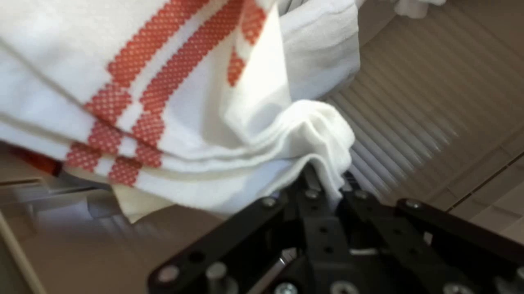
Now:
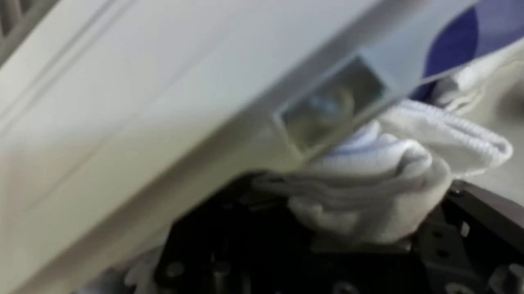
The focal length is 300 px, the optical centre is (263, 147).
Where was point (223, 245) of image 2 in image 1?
on the gripper
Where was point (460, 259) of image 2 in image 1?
on the gripper
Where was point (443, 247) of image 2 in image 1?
on the gripper
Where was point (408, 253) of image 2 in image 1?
on the gripper
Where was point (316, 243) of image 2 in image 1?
on the gripper
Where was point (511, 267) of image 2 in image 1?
on the gripper
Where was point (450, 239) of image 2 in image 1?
on the gripper
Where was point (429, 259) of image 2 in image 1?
on the gripper
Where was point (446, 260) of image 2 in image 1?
on the gripper
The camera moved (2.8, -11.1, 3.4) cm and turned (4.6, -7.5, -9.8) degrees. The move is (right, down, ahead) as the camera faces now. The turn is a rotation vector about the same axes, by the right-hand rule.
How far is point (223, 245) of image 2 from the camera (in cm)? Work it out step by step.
In image 1: it moves with the camera, so can't triangulate
Depth ≈ 9.5 cm
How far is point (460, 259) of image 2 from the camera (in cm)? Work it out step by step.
In image 1: it moves with the camera, so can't triangulate
Depth ≈ 8.4 cm
